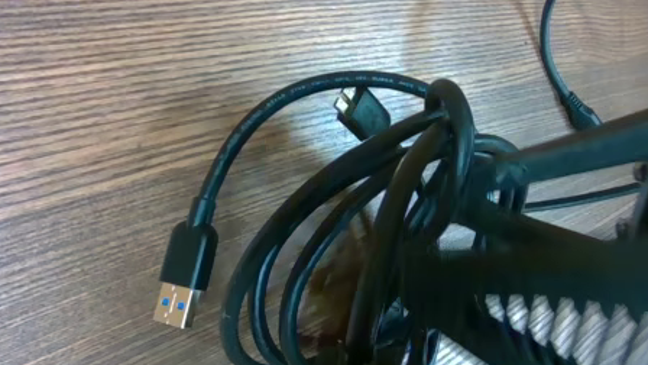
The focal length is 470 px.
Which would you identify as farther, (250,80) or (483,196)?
(250,80)

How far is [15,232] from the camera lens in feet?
0.48

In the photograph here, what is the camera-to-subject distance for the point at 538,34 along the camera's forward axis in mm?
296

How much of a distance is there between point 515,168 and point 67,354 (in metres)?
0.15

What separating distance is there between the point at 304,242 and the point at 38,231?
0.09m

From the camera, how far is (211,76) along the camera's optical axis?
181mm

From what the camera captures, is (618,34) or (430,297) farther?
(618,34)

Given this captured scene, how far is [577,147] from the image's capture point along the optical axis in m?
0.12

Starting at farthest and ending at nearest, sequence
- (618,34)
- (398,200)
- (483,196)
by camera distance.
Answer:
(618,34)
(483,196)
(398,200)

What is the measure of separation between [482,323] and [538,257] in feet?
0.07

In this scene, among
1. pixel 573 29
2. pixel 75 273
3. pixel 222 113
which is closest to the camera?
pixel 75 273

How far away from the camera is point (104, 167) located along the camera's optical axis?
161 mm

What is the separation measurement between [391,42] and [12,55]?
152mm

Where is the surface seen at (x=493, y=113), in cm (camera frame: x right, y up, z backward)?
(10.1, 4.1, -27.3)

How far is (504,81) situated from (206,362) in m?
0.22

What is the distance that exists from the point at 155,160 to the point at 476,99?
0.18 metres

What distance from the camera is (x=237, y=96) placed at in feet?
0.61

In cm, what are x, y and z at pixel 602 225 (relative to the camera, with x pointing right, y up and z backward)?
(21.9, -3.3, -35.0)

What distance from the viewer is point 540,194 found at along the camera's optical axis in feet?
0.99

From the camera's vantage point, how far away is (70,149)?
6.13 inches

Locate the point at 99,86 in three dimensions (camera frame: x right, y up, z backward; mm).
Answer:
(-73, 31, -160)

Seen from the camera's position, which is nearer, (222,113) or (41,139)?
(41,139)

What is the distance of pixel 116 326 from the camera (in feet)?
0.54
